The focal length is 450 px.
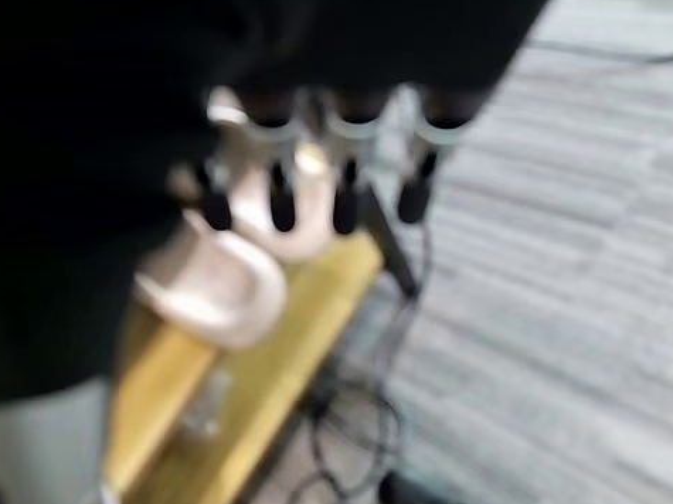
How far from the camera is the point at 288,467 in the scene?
612mm

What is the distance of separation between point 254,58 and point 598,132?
774 millimetres

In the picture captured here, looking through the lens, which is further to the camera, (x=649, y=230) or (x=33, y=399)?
(x=649, y=230)

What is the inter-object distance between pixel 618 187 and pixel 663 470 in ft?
1.231

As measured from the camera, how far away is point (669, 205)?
0.616m

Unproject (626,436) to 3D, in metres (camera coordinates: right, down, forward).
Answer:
(0.331, 0.211, 0.496)

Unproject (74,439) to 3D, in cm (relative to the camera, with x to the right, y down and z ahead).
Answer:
(-6.0, 4.3, 9.7)

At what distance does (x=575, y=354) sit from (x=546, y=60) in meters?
0.520

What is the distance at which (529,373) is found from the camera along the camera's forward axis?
1.859ft

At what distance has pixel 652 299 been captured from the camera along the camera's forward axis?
1.844 feet

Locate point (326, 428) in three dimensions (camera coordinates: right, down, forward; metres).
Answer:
(-0.014, 0.256, 0.622)

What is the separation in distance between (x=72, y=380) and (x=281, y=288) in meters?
0.296

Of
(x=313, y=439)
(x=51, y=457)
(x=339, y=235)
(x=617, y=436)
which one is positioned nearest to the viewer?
(x=51, y=457)

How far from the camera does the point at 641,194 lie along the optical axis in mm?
636

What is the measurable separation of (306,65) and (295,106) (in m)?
0.035

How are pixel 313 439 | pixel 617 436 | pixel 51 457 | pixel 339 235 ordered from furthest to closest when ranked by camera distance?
pixel 313 439 > pixel 617 436 > pixel 339 235 > pixel 51 457

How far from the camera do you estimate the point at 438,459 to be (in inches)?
21.70

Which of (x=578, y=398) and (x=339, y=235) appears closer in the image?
(x=339, y=235)

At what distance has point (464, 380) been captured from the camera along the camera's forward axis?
590 millimetres

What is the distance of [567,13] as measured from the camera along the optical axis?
0.848 m

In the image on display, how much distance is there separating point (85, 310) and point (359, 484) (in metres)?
0.579

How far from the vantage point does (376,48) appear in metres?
0.079

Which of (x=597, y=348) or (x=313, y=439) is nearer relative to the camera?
(x=597, y=348)
